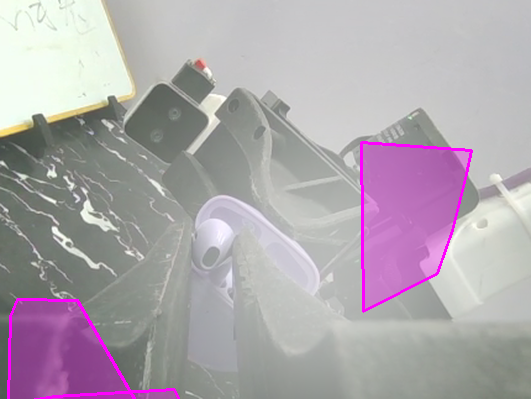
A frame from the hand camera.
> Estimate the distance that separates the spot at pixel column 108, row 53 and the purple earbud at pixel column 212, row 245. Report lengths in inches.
20.9 inches.
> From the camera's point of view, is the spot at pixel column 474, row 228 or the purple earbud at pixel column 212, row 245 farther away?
The spot at pixel column 474, row 228.
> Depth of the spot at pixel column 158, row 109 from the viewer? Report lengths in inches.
11.4 inches.
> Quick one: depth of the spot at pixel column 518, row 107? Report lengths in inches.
23.6 inches.
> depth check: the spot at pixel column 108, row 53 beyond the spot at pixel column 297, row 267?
Yes.
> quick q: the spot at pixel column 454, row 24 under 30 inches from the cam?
Yes.
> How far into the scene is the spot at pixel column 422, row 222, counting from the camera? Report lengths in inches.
12.7 inches.
